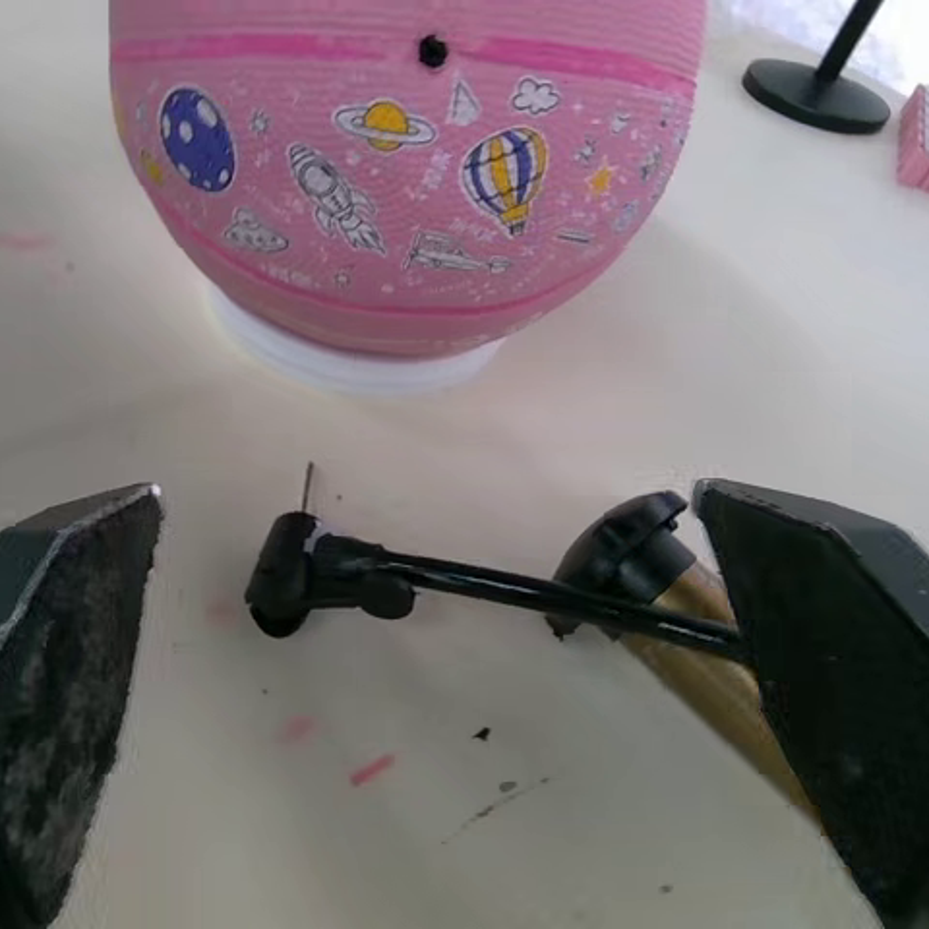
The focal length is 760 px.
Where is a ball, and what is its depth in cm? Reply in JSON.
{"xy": [397, 179], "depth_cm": 17.5}
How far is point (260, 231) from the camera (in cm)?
19.3
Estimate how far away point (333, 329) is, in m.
0.221
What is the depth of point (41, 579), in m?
0.068
